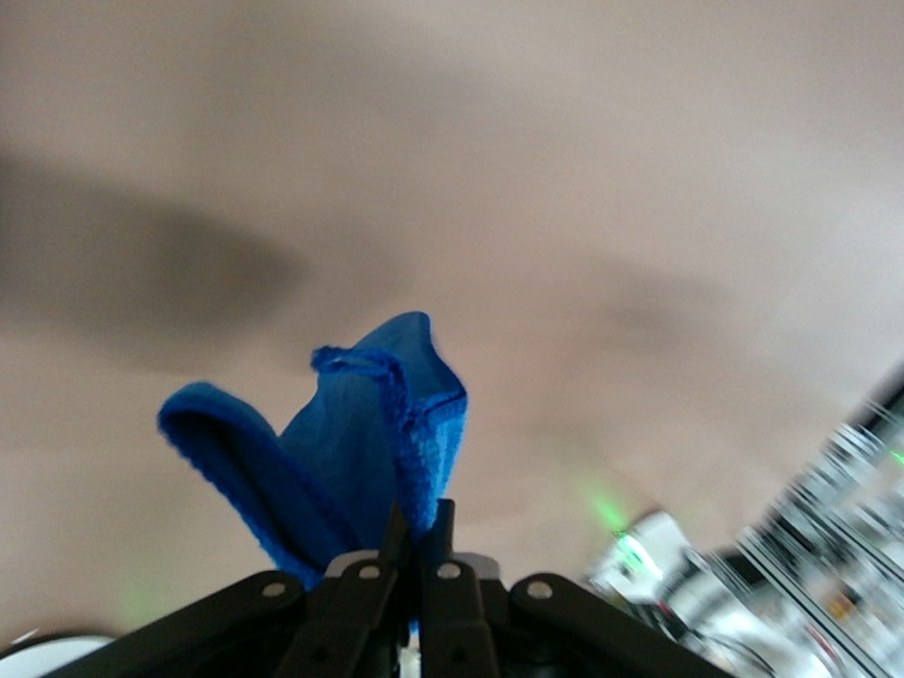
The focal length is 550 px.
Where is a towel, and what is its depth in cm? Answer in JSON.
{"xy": [375, 441], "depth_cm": 25.1}
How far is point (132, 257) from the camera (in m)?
0.385
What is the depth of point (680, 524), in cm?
131.8
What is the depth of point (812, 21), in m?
0.568
